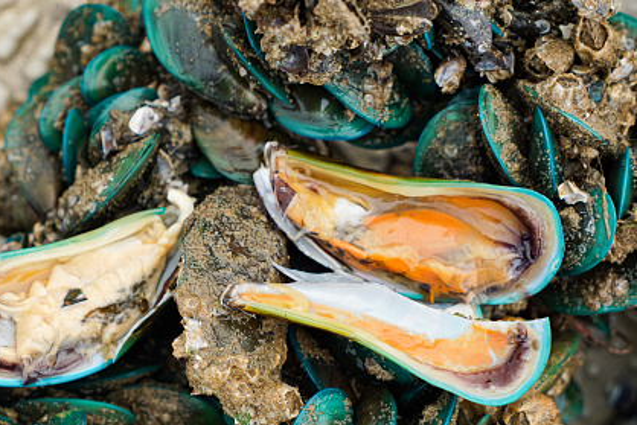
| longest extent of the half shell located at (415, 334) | 0.10 m |
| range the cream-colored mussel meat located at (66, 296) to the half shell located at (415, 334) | 0.12 m |
